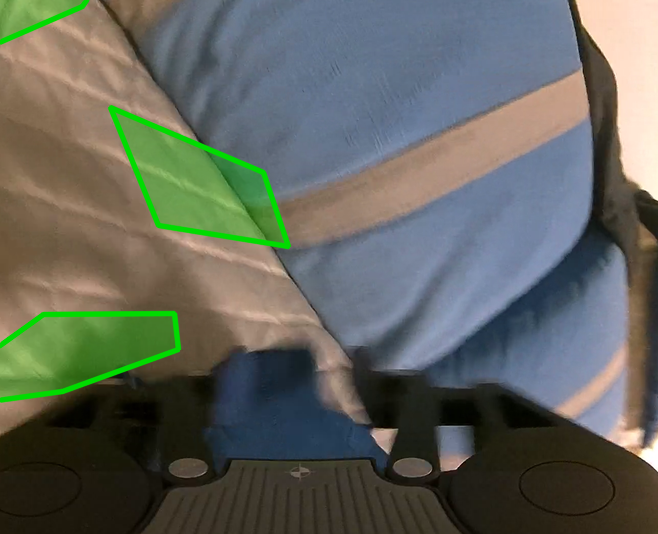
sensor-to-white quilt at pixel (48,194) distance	143 millimetres
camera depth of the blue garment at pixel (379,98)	213 millimetres
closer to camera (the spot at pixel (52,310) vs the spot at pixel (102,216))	the spot at pixel (52,310)
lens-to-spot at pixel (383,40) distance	193 millimetres
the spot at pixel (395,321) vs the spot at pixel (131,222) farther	the spot at pixel (395,321)
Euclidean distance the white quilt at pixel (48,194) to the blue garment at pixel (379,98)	192 millimetres
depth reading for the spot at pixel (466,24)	193 millimetres
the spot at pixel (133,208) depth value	190 millimetres
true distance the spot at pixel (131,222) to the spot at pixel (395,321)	216 millimetres
